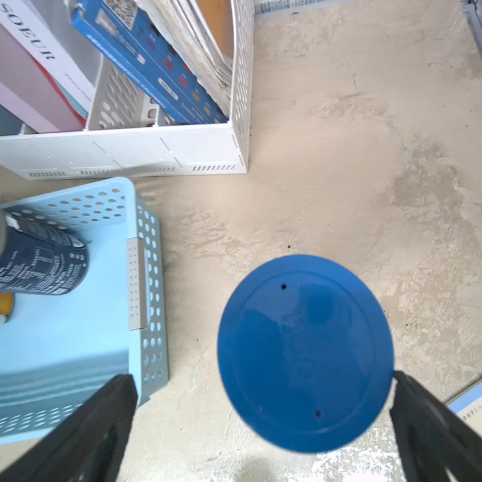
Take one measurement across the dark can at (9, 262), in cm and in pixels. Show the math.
Real size ≈ 7.2 cm
Opposite edges: (7, 291), (14, 217)
Size in the image = √((14 - 7)² + (291 - 217)²) = 74 px
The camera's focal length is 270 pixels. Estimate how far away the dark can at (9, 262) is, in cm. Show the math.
Distance from the camera = focal length × real size / size in the image = 270 × 7.2 / 74 = 26.3 cm
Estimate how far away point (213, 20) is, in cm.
28.1
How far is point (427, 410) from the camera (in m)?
0.077
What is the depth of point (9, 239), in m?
0.256
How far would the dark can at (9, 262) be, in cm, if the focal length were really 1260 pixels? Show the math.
Distance from the camera = focal length × real size / size in the image = 1260 × 7.2 / 74 = 122.6 cm
